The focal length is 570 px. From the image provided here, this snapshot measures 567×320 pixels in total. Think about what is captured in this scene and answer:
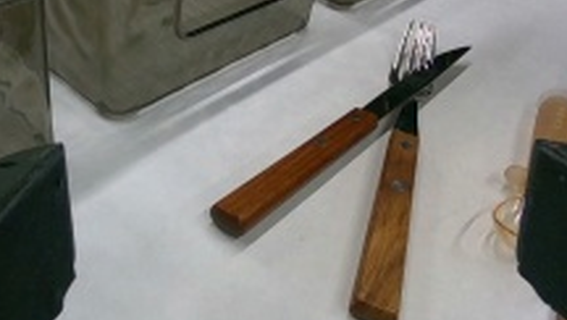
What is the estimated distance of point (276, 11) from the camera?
0.304 metres

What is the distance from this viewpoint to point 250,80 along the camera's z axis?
0.294 metres

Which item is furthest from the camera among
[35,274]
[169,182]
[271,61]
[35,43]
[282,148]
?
[271,61]

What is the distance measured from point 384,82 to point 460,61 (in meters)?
0.064

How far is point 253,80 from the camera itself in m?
0.295

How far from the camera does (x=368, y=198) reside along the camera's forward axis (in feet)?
0.805

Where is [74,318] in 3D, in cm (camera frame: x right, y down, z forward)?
(-6.6, 5.0, 17.9)

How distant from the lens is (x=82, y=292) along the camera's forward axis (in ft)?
0.611

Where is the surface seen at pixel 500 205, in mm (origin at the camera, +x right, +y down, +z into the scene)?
(94, 20, 254)

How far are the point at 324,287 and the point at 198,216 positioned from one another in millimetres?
54

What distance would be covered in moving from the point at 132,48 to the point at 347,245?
4.65 inches

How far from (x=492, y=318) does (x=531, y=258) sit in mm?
128

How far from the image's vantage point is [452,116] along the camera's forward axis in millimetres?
303

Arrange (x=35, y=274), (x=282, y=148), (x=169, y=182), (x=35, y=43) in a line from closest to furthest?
(x=35, y=274)
(x=35, y=43)
(x=169, y=182)
(x=282, y=148)

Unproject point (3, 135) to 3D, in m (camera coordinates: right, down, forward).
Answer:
(-0.100, -0.009, 0.198)

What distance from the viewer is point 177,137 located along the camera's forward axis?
0.251 m

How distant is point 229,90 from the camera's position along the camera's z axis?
0.283m

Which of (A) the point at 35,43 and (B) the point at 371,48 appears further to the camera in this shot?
(B) the point at 371,48

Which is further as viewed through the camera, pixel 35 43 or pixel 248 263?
pixel 248 263

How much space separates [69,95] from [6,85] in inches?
2.81

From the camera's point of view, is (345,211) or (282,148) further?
(282,148)

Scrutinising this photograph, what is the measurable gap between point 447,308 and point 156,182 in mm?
120

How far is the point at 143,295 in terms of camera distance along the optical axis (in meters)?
0.190
